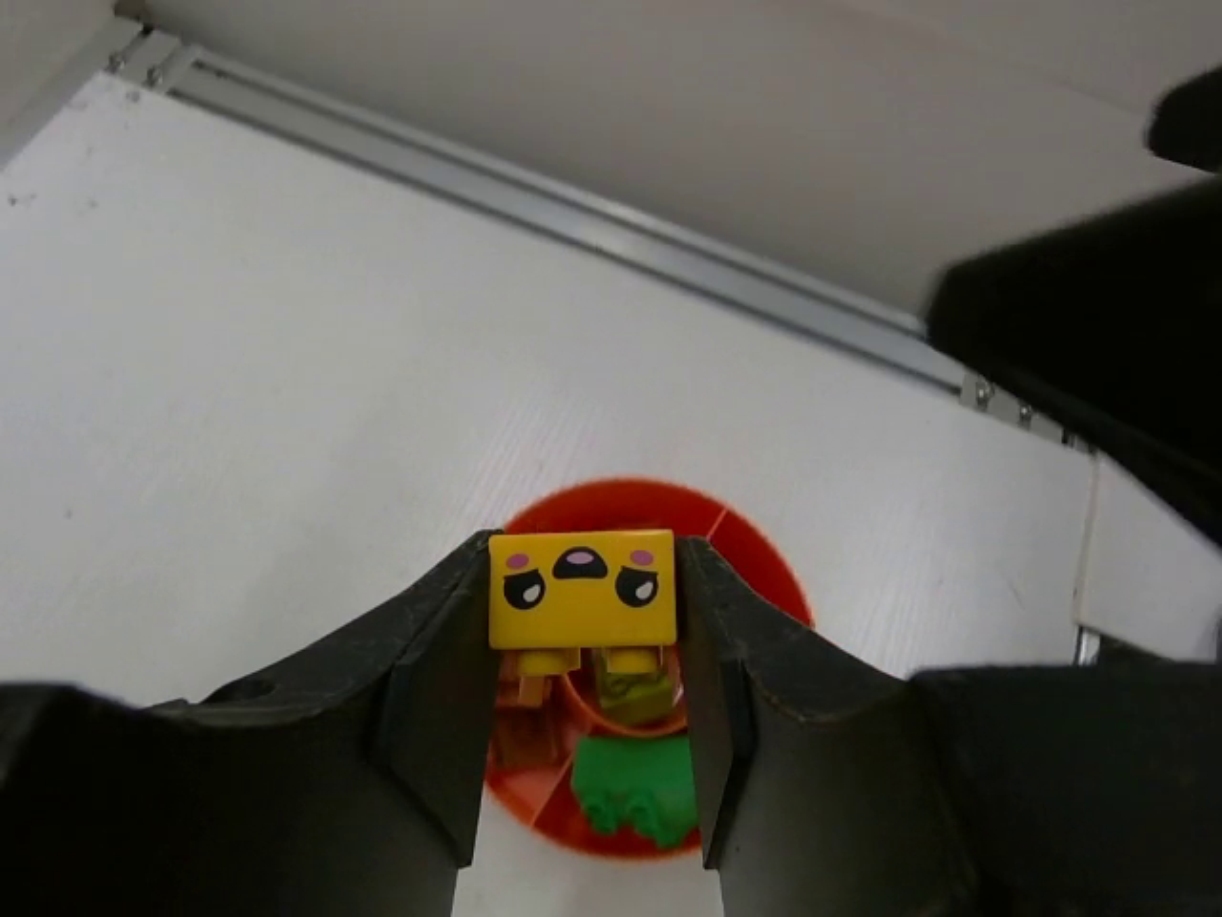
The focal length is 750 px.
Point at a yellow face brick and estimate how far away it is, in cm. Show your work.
Location: (592, 591)
Edges: (580, 533), (583, 646)
Size in pixels = √((583 - 580)² + (646 - 533)²) = 113 px
Physical size ≈ 1.9 cm
Depth = focal length × physical size / size in pixels = 750 × 1.9 / 113 = 12.6 cm
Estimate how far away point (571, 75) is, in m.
0.467
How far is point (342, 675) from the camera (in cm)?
7.9
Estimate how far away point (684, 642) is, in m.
0.127
